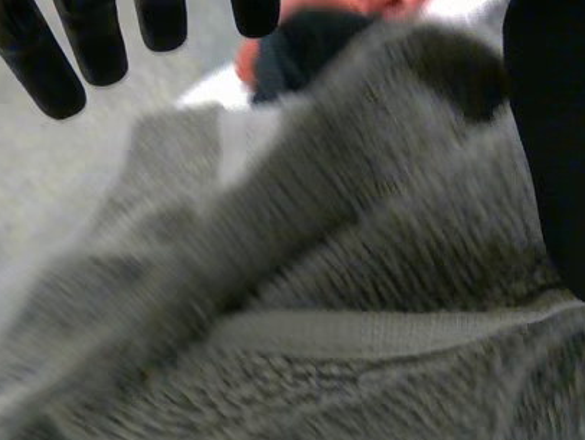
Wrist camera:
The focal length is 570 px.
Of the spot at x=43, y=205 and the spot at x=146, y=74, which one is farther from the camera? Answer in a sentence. For the spot at x=146, y=74 versus the spot at x=43, y=205, the deeper object is the spot at x=146, y=74.
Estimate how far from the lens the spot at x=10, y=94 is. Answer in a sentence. The spot at x=10, y=94 sits 66 centimetres from the camera.
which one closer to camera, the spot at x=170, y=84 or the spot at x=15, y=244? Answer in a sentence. In the comparison between the spot at x=170, y=84 and the spot at x=15, y=244, the closer to the camera is the spot at x=15, y=244.
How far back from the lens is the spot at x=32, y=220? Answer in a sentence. The photo places the spot at x=32, y=220 at a depth of 66 centimetres.
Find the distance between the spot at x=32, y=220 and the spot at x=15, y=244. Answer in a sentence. Between the spot at x=32, y=220 and the spot at x=15, y=244, the distance is 4 centimetres.
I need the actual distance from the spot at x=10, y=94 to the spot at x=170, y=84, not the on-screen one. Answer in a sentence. The distance of the spot at x=10, y=94 from the spot at x=170, y=84 is about 26 centimetres.
